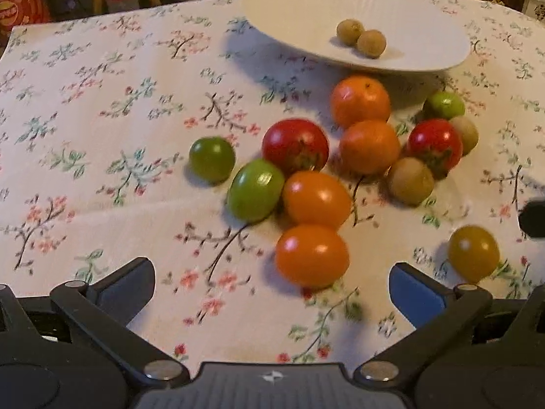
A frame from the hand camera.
Ignore everything else; how wide is the orange tomato seen at (x=311, y=256)? I need it in cm. No need to be exact. Digits only.
=> 3
Between the white plate and the floral cloth seen at (x=62, y=176), which is at greater depth?
=> white plate
Give the depth of the orange tomato seen at (x=311, y=256) relative to the camera. I need it in cm. No need to be exact. Digits only.
=> 16
